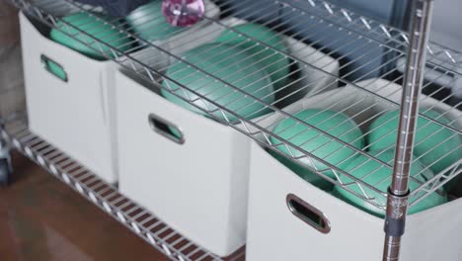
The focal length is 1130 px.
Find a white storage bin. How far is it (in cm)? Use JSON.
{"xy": [193, 162], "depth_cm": 197.2}
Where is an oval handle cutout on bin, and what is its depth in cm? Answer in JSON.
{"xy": [308, 214], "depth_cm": 193.6}
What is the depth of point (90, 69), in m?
2.09
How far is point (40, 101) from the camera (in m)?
2.29
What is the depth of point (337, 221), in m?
1.72
